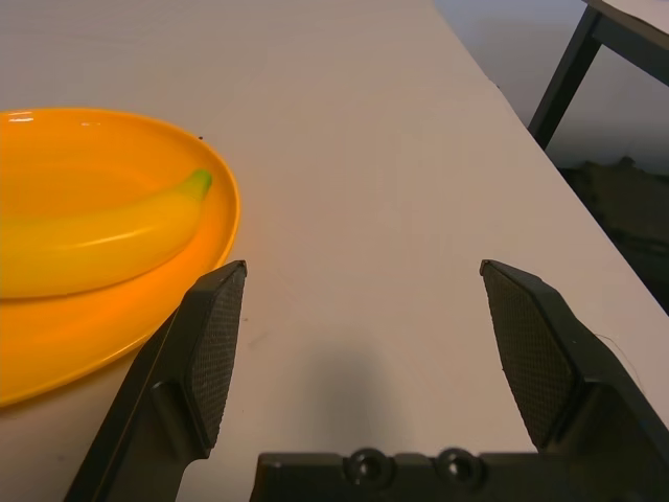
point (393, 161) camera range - 0.294 m.
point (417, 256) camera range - 0.229 m.
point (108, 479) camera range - 0.062 m.
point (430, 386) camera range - 0.174 m.
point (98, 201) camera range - 0.230 m.
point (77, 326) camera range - 0.172 m.
